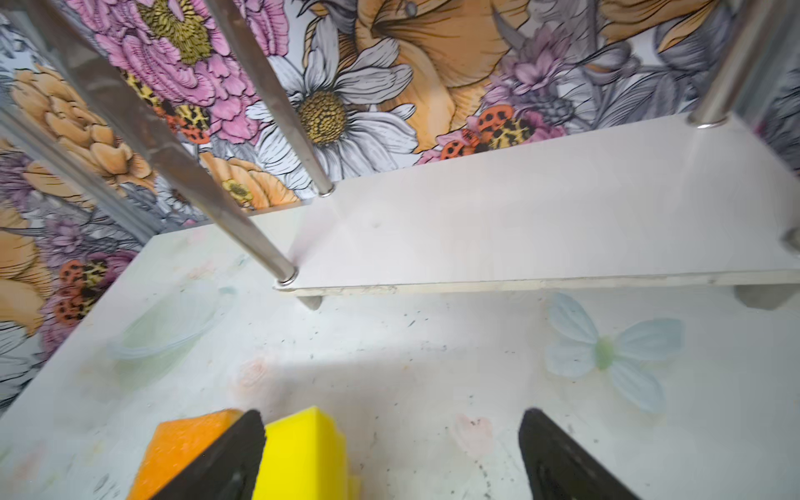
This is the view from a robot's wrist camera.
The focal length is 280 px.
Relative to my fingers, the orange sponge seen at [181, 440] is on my left.
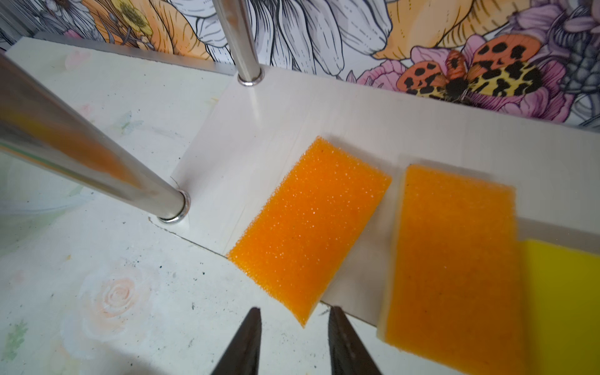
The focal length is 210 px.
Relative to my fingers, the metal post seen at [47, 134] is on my left.
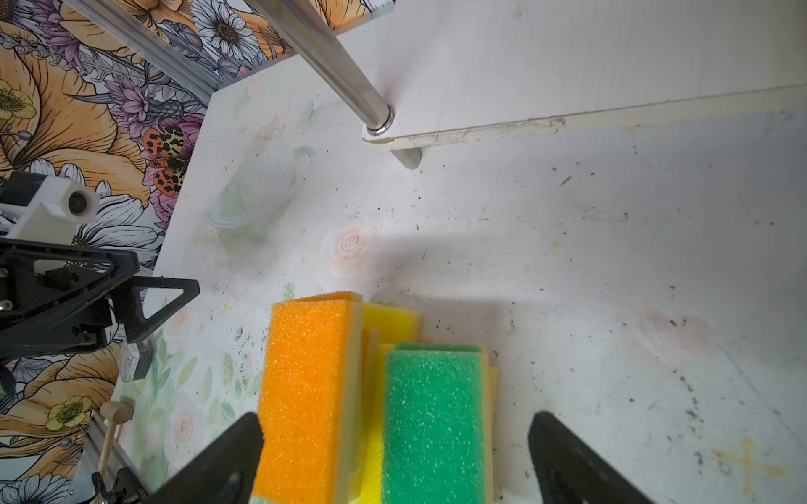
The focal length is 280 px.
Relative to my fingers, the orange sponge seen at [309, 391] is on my left.
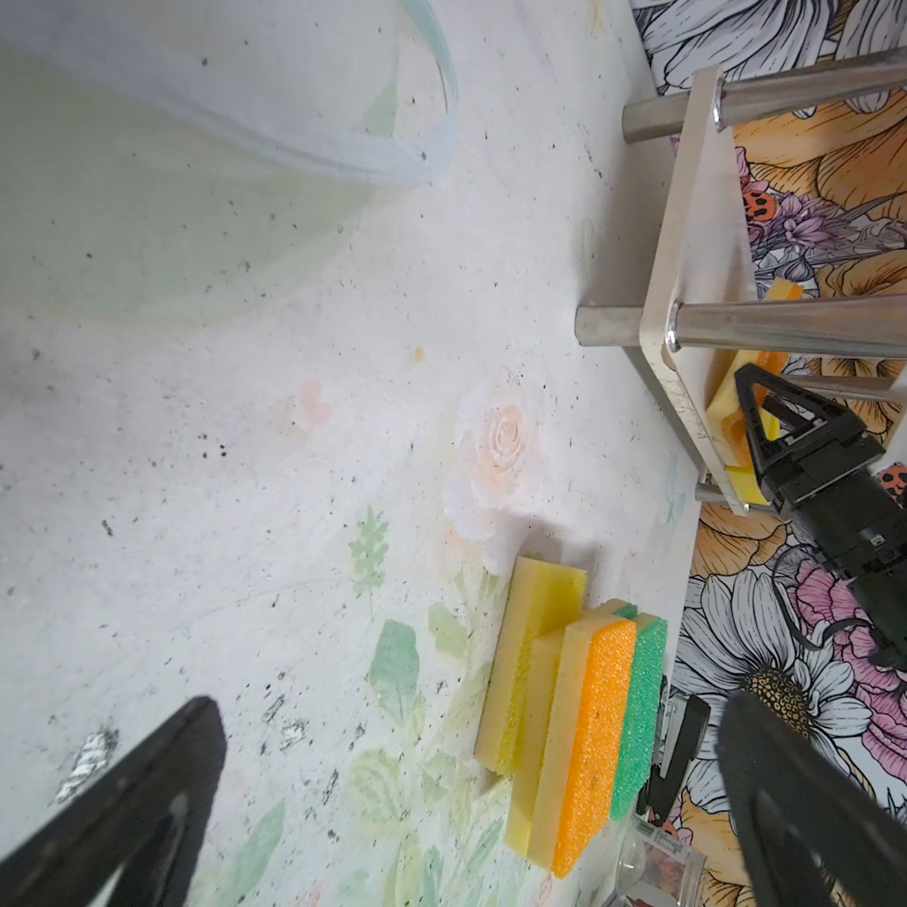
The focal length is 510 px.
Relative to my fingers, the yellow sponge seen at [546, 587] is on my right.
